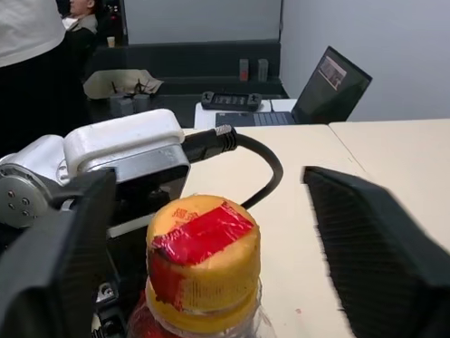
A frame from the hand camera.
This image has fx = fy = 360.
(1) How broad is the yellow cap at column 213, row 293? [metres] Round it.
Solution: 0.03 metres
